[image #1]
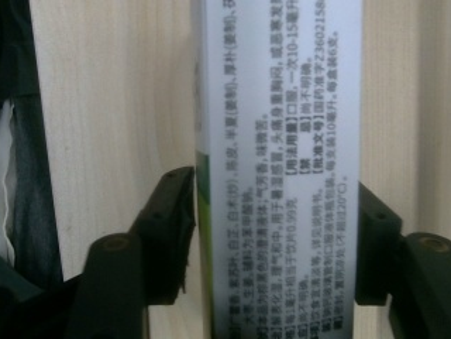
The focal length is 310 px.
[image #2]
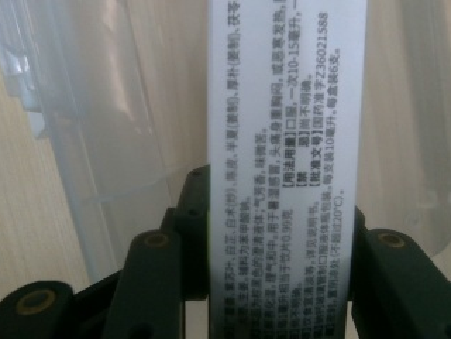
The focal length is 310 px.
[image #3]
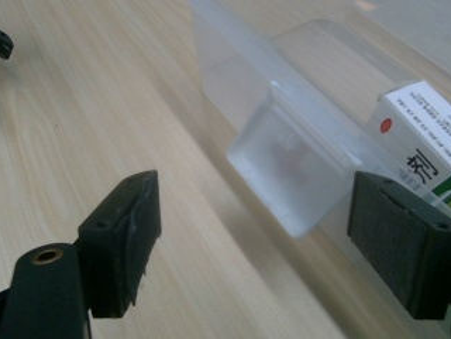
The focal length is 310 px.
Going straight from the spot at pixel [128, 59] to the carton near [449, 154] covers 11.1 inches.
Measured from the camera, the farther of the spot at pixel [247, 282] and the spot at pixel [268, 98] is the spot at pixel [247, 282].
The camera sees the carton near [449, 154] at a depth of 5.4 inches.
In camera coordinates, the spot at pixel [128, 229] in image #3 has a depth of 2.8 inches.
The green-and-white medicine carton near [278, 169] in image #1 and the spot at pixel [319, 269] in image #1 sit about 1.1 inches from each other.
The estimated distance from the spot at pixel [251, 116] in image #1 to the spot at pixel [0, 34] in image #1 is 8.6 inches.
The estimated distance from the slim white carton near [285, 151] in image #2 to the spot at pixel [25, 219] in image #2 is 7.8 inches.
